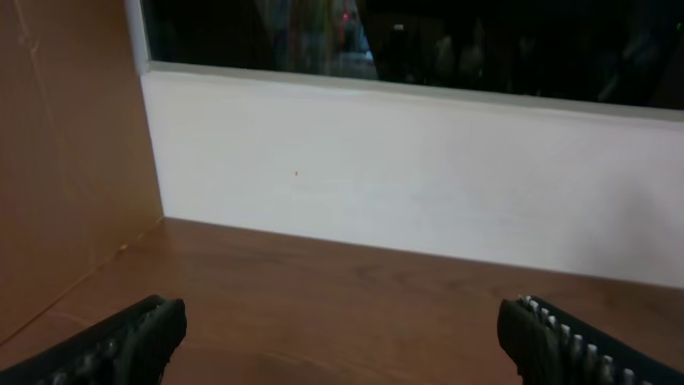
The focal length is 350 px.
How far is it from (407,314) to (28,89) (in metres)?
0.732

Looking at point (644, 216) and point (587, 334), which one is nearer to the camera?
point (587, 334)

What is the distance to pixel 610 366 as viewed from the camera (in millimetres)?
61

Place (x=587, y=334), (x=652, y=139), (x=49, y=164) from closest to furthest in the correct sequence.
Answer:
(x=587, y=334) → (x=49, y=164) → (x=652, y=139)

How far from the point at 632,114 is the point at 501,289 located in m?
0.427

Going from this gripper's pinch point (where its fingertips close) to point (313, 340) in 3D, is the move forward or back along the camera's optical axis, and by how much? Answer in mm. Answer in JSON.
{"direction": "forward", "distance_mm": 496}

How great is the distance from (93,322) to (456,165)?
29.30 inches

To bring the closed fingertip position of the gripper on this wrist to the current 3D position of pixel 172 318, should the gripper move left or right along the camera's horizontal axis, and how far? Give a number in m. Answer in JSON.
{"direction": "left", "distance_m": 0.047}

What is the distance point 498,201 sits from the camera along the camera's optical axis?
0.766m

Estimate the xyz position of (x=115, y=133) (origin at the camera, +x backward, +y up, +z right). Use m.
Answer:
(-0.704, 0.122, -0.467)

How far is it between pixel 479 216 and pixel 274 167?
0.482 metres

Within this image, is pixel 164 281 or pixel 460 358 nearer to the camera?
pixel 460 358

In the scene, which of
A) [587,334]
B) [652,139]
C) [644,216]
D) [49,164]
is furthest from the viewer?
[644,216]

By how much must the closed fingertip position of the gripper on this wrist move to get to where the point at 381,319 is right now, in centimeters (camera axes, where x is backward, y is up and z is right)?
(-54.9, -20.1, 6.9)

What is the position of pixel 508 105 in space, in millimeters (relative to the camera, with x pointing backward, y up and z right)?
(-680, 172, 322)

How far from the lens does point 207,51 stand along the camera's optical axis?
0.732 meters

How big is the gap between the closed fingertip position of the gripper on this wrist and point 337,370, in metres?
0.509

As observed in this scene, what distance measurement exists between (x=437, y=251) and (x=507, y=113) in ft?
1.147

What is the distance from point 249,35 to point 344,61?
7.95 inches

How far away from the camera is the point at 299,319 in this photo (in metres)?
0.631

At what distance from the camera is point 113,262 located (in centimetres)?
73.5

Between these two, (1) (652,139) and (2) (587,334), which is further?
(1) (652,139)

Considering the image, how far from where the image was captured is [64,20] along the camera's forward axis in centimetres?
56.5

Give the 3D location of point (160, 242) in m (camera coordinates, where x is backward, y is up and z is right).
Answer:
(-0.810, -0.116, -0.431)

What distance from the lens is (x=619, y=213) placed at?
2.426 ft

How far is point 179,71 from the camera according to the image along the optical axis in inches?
29.25

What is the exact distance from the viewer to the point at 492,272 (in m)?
0.795
